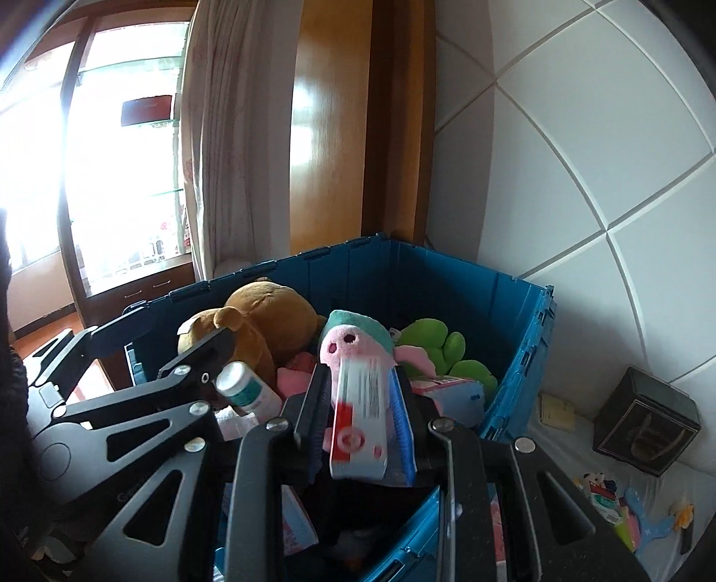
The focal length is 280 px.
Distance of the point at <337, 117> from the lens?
About 0.572 m
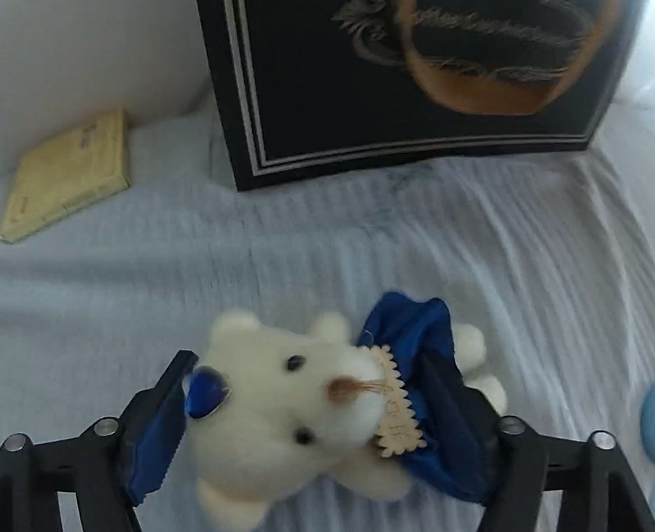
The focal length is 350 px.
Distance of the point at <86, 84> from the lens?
About 0.192 m
